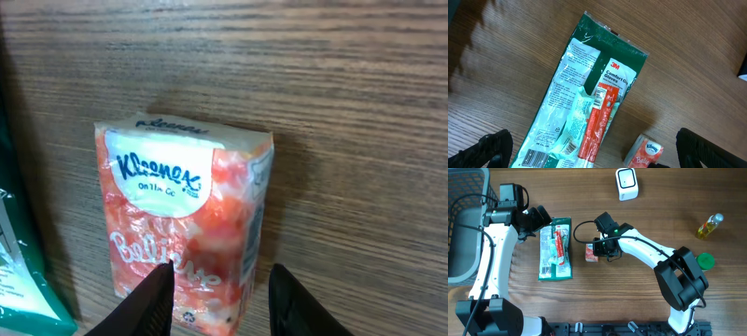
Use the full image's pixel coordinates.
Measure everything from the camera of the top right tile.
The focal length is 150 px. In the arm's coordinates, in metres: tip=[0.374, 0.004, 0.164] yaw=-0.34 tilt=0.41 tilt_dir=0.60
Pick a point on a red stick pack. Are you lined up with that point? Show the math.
Red stick pack: at (598, 119)
Spot straight below the gripper: (572, 93)
Gap right in the image ~ 0.036 m
Gap up in the image ~ -0.035 m
Image right, in the arm's axes = (cos(yaw), sin(yaw)) = (cos(-0.34), sin(-0.34)) = (0.943, -0.333)
Image up, in the arm's axes = (-sin(yaw), cos(yaw)) = (0.333, 0.943)
Move = gap right * image right + gap up * image up = 0.036 * (0.943, -0.333) + (-0.035) * (0.333, 0.943) = (0.022, -0.045) m
Goal = tip + move = (0.374, 0.004) + (0.022, -0.045) = (0.396, -0.041) m
Length of the move = sqrt(0.022**2 + (-0.045)**2) = 0.050 m
Lined up (within 0.02 m)? 0.050 >= 0.02, so no
